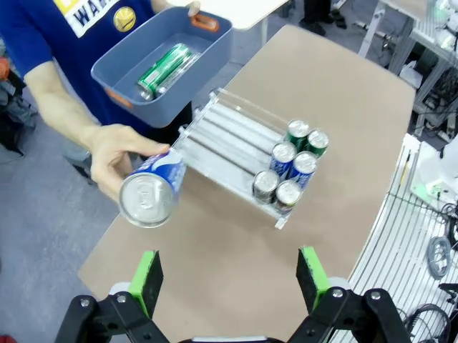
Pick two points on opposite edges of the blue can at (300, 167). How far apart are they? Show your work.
Actual size: about 4.8 cm
Opposite edges: (293, 163), (312, 174)
Apparent size = sqrt((312 - 293)^2 + (174 - 163)^2) = 22 px
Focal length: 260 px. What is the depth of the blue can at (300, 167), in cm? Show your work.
Distance from the camera = focal length * actual size / apparent size = 260 * 4.8 / 22 = 56.7 cm
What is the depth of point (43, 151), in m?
1.795
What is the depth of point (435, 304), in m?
0.597
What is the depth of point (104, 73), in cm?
47.0
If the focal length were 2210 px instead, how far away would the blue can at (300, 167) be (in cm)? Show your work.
Distance from the camera = focal length * actual size / apparent size = 2210 * 4.8 / 22 = 482.2 cm
